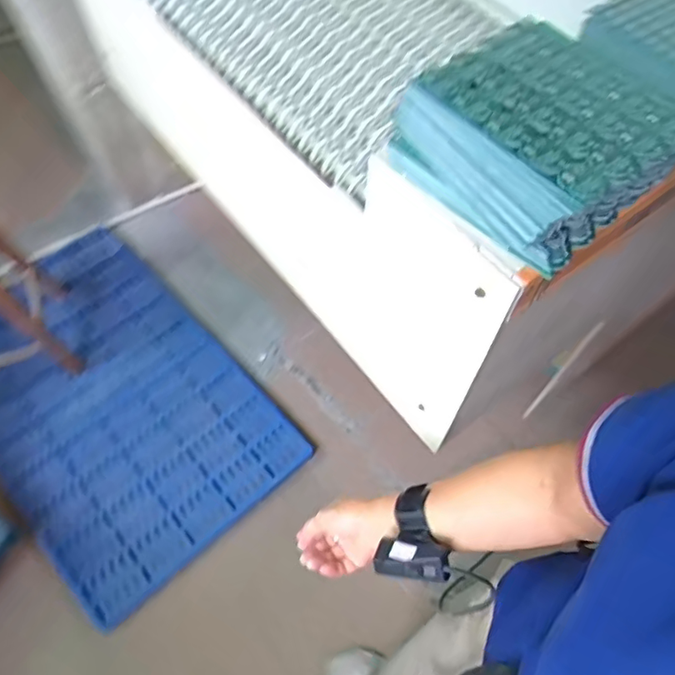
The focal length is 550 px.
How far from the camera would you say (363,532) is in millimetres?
616

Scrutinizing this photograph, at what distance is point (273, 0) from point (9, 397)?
120.6 cm

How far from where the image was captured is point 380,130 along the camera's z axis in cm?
69.9

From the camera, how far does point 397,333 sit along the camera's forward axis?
71.0 cm

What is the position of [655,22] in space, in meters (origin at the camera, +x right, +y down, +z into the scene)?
(0.295, -0.292, 0.511)

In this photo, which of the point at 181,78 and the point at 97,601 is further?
the point at 97,601

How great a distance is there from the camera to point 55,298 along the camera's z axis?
5.219ft

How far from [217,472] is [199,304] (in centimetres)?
59.3

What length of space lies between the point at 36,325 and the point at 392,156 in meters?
1.112

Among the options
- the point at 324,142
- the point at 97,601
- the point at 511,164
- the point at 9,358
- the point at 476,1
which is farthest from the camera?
the point at 9,358

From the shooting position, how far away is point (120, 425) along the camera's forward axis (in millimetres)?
1446

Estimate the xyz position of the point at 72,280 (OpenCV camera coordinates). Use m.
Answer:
(-0.739, -0.158, 1.593)

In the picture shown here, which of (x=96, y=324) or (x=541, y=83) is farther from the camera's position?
(x=96, y=324)

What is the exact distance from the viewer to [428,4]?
82.0cm

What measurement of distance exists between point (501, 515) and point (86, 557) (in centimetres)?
111.3

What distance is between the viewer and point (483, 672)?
0.460 meters

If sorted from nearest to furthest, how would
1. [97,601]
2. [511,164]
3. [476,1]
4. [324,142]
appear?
[511,164] < [324,142] < [476,1] < [97,601]

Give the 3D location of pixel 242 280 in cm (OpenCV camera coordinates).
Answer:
(-28.4, -17.0, 168.1)

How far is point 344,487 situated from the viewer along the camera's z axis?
4.492ft

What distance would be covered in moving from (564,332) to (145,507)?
4.230 feet

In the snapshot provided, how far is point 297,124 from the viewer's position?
705 millimetres

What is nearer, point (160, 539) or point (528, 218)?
point (528, 218)

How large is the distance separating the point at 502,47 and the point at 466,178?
0.407 feet
